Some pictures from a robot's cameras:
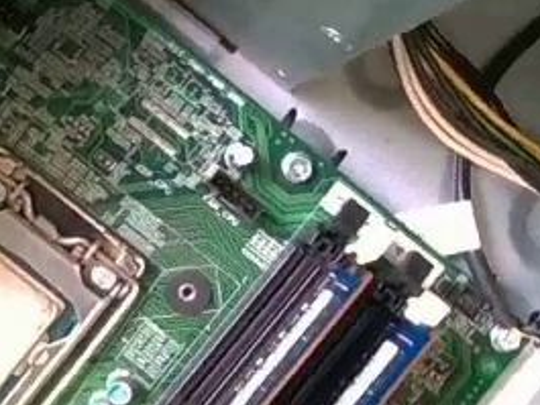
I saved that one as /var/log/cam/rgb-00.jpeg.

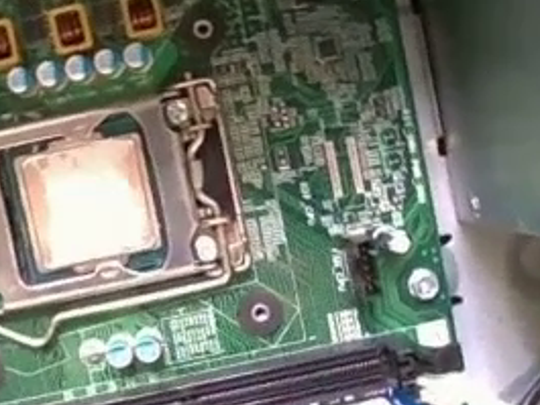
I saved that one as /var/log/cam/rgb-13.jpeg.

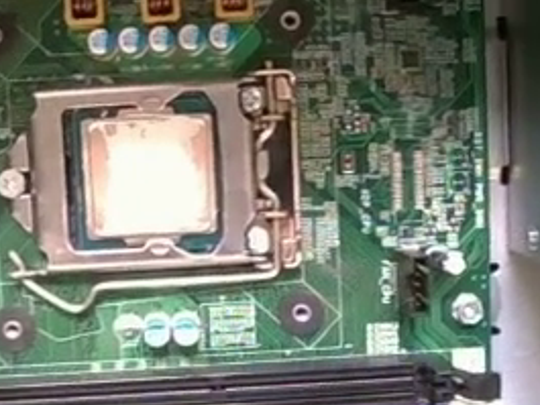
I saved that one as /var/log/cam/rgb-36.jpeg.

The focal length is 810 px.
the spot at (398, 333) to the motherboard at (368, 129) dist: 5 centimetres
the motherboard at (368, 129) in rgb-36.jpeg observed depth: 21 centimetres
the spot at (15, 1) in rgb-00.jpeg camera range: 20 centimetres
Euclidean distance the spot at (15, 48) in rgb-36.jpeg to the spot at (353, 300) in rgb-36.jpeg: 11 centimetres
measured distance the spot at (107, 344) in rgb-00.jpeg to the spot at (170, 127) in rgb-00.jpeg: 6 centimetres
